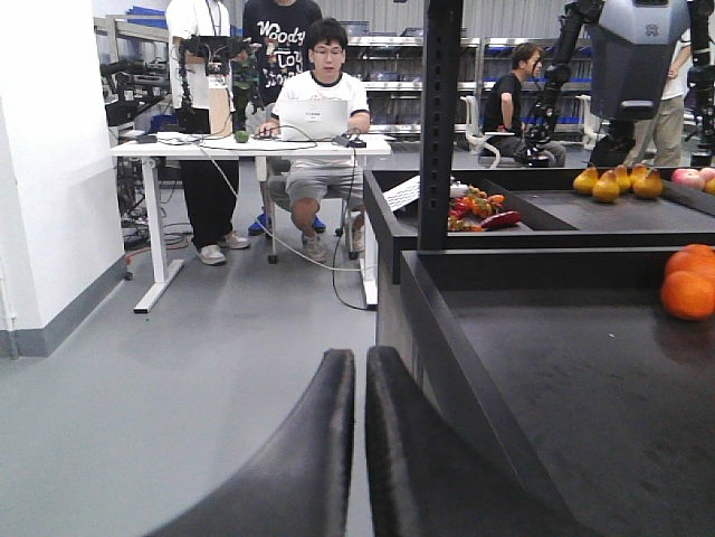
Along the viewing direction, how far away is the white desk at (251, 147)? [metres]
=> The white desk at (251, 147) is at a depth of 2.436 m.
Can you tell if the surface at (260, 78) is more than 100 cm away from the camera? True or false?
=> True
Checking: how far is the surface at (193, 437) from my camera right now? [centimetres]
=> The depth of the surface at (193, 437) is 166.0 cm.
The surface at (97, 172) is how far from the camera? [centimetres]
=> The z-distance from the camera to the surface at (97, 172) is 257.8 cm.
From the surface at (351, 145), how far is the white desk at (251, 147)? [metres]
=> The segment joining the surface at (351, 145) and the white desk at (251, 147) has a length of 0.437 m.
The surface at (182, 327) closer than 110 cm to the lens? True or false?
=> False
